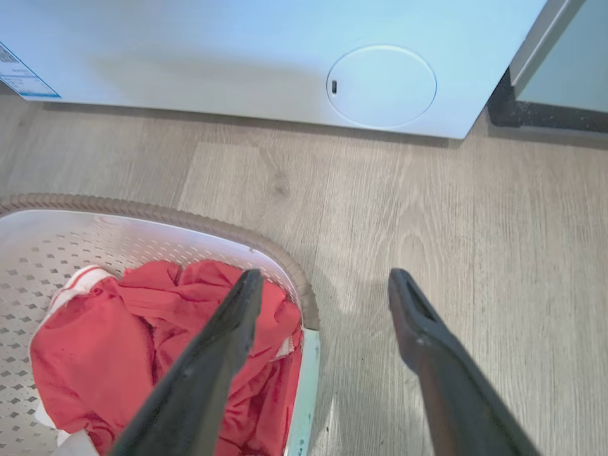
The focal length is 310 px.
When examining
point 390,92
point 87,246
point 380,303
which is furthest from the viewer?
point 380,303

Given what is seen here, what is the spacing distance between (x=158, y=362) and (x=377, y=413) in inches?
8.41

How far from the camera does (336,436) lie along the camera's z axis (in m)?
0.306

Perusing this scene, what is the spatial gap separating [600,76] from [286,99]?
306 millimetres

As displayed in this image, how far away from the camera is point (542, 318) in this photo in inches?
12.68

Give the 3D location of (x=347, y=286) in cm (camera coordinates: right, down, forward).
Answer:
(4.9, 6.6, 35.2)

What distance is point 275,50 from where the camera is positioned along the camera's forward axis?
288 millimetres

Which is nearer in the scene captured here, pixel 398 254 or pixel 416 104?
pixel 416 104

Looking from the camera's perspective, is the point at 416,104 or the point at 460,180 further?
the point at 460,180

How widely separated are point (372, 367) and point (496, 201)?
0.812ft

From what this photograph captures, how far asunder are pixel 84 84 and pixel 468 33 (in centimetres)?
43.1

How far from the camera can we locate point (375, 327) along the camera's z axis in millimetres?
335

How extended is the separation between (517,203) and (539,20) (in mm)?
206

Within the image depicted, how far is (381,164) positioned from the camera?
0.397m

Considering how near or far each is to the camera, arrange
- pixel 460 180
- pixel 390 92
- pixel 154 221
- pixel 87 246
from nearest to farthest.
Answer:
1. pixel 154 221
2. pixel 87 246
3. pixel 390 92
4. pixel 460 180

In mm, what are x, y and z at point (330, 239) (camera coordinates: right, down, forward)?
(32, 13, 372)

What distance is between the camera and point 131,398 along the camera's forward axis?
268 mm

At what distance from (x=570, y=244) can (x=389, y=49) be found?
0.308 metres

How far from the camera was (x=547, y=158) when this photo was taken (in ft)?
1.251

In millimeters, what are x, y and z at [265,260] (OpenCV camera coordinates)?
(-28, 24, 231)

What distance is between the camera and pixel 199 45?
299 mm

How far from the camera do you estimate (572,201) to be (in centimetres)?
36.2
